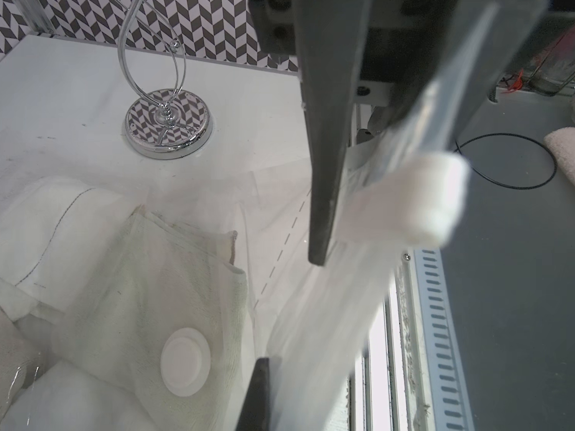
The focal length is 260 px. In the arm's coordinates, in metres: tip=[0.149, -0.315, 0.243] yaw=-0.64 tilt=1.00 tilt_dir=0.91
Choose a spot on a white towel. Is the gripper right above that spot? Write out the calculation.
White towel: pixel (108, 332)
Spot straight below the gripper: (246, 369)
Error right in the image ≈ -0.151 m
Error up in the image ≈ 0.032 m
Image right, in the arm's axes = (cos(yaw), sin(yaw)) = (cos(-0.64), sin(-0.64)) = (0.802, -0.597)
Image up, in the arm's axes = (-sin(yaw), cos(yaw)) = (0.597, 0.802)
Move = error right × image right + error up × image up = -0.151 × (0.802, -0.597) + 0.032 × (0.597, 0.802) = (-0.102, 0.116) m
Goal = tip + move = (0.149, -0.315) + (-0.102, 0.116) = (0.047, -0.199) m
Distance to move = √((-0.102)² + 0.116²) = 0.154 m
Lined up (within 0.02 m)? 0.154 ≥ 0.02, so no
